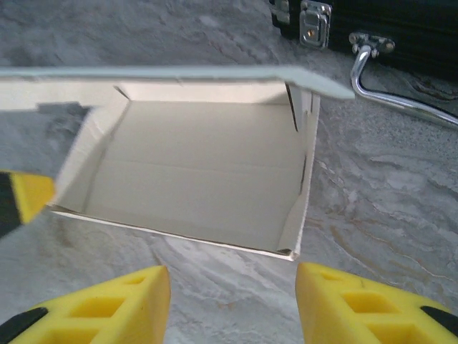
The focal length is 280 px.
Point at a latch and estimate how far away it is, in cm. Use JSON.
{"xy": [315, 13], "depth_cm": 22.4}
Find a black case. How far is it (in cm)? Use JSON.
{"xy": [422, 26], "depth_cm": 19.1}
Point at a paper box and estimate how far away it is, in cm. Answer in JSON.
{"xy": [193, 153], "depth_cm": 24.9}
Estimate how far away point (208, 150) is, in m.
0.246
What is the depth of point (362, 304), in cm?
7.2
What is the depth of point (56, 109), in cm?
32.7
